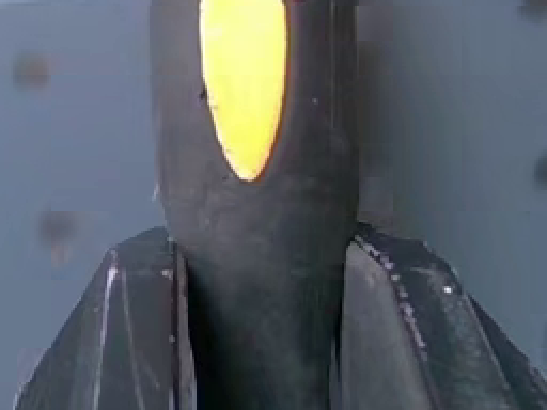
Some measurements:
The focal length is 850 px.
[request] How far does the point at [69, 385] lie from the point of view of this shot in inches? No need to be exact. Just the number.
[reply] 3
[request] Looking at this photo, what's the depth of the point at [37, 109] in inches? No need to be exact. Just the number.
[reply] 5
[request] Estimate how far from the lens the point at [161, 297] is. (Unit: inches) No need to be exact. Just the number.
[reply] 3
[request] For this image, determine the depth of the point at [54, 3]. (Unit: inches) No need to be exact. Just the number.
[reply] 5
[request] Estimate depth: the point at [283, 195]. (Unit: inches) No need to be exact. Just the number.
[reply] 3
[request] Camera distance of the point at [43, 88] in inches? No need to be exact. Just the number.
[reply] 5
[request] Quick check: how far is the point at [54, 3] from the point at [161, 39] in inches? No need to be exact. Just the number.
[reply] 2
